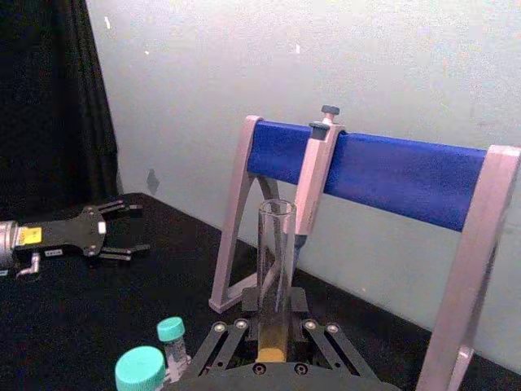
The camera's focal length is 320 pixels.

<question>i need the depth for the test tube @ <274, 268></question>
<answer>13.0 cm</answer>
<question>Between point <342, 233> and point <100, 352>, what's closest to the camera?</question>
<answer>Point <100, 352></answer>
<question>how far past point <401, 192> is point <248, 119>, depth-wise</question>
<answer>13.2 cm</answer>
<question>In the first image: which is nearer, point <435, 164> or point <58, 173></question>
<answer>Point <435, 164></answer>
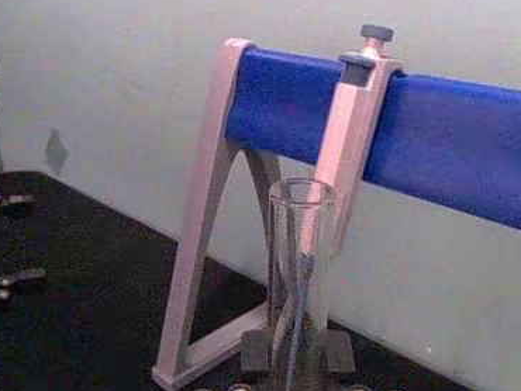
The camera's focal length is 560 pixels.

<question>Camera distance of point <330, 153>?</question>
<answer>31.3 cm</answer>
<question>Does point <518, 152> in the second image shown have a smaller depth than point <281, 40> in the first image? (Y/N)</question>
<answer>Y</answer>
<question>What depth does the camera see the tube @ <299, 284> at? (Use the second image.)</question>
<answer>13.1 cm</answer>
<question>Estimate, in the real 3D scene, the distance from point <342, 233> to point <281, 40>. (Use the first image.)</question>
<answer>31.1 cm</answer>
